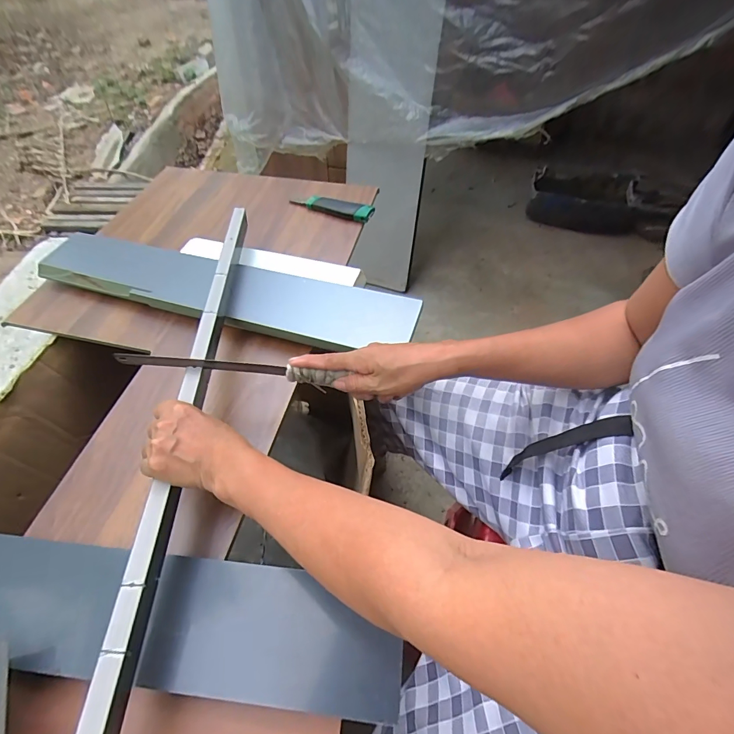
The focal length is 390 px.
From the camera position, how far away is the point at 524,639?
14.8cm

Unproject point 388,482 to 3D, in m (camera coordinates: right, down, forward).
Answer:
(0.056, 0.296, 0.988)

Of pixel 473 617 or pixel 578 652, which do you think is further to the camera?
pixel 473 617

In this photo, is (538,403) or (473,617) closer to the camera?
(473,617)

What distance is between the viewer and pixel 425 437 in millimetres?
541

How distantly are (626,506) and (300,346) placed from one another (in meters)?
0.388

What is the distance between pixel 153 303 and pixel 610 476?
0.586 metres

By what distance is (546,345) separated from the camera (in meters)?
0.380

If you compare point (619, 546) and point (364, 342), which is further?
point (364, 342)

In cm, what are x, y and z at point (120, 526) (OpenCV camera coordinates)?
(-25.3, 16.4, 39.6)

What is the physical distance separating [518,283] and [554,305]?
0.152 metres

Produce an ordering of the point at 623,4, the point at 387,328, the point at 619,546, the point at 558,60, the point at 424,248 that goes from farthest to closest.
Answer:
the point at 424,248 → the point at 558,60 → the point at 623,4 → the point at 387,328 → the point at 619,546

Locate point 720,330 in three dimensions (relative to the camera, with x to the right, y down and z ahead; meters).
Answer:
(0.192, -0.020, 0.210)

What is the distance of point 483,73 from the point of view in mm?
1020

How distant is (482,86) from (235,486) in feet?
3.894

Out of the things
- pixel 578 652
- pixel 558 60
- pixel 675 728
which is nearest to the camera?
pixel 675 728

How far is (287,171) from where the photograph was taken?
1.568 metres

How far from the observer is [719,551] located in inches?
7.05

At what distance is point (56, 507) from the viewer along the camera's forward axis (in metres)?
0.409

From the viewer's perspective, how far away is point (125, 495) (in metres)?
0.419

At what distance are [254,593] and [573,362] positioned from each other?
367mm

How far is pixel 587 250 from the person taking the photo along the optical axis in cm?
158.1

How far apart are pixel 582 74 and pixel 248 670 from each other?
1308 mm
